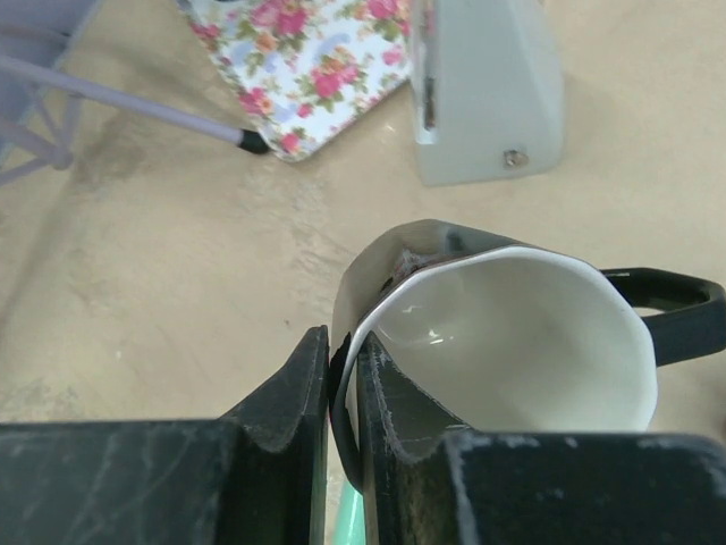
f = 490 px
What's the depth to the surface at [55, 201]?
That's 52.2 centimetres.
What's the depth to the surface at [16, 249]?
That's 52.7 centimetres.
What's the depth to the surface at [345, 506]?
That's 34.5 centimetres.
